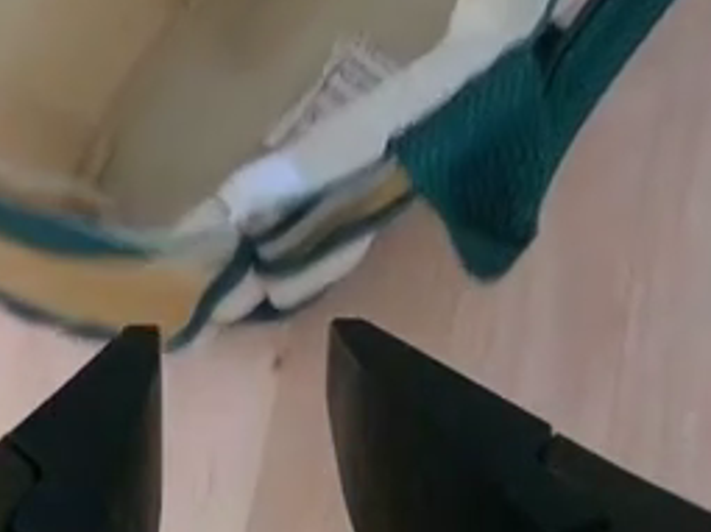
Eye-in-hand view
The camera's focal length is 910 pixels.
Identify the one closer to the camera: the spot at pixel (143, 483) or the spot at pixel (308, 176).
[1] the spot at pixel (308, 176)
[2] the spot at pixel (143, 483)
=> [2] the spot at pixel (143, 483)
What's the camera-distance offset of the spot at pixel (98, 121) beyond the spot at pixel (98, 477)?
[1] 217 millimeters
[2] 110 millimeters
[3] 55 millimeters
=> [1] 217 millimeters
How much is the distance from the spot at pixel (308, 176) to the spot at pixel (143, 483)?
[1] 147 millimeters
[2] 535 millimeters
[3] 77 millimeters
[4] 280 millimeters
=> [3] 77 millimeters
Guess how far the spot at pixel (110, 357) is from the lens.
[1] 42 millimeters
[2] 91 millimeters
=> [2] 91 millimeters
Checking: how far is the spot at pixel (441, 110) from the spot at pixel (327, 45)?
[1] 46 millimeters
[2] 153 millimeters
[3] 280 millimeters
[4] 84 millimeters
=> [2] 153 millimeters
Depth order question: does the spot at pixel (327, 45) come after the spot at pixel (441, 110) going away from the camera?
[1] Yes
[2] No
=> [1] Yes
Distance, the spot at pixel (98, 477) to the spot at pixel (98, 121)?
[1] 235 millimeters
[2] 492 millimeters
=> [1] 235 millimeters
